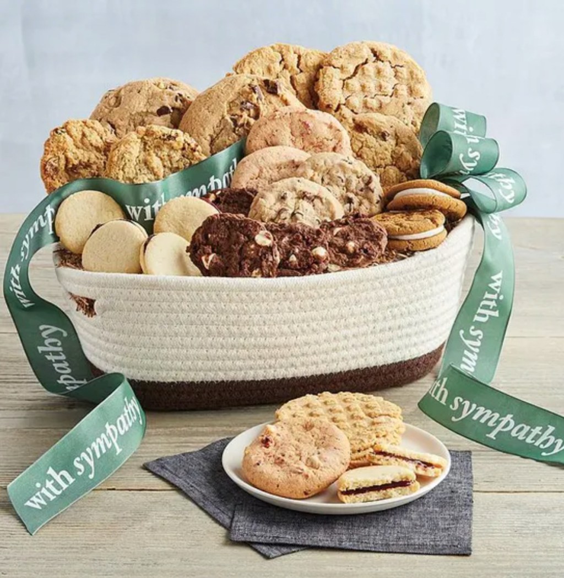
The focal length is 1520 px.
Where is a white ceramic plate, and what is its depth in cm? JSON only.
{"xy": [329, 495], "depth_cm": 100.4}
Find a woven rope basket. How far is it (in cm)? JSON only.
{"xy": [271, 328], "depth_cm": 112.8}
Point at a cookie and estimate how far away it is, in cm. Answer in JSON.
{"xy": [350, 416], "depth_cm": 106.5}
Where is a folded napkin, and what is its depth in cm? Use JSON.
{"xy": [327, 531], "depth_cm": 98.1}
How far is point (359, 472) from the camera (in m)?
0.995
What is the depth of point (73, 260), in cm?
118.5
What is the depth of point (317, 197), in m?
1.193
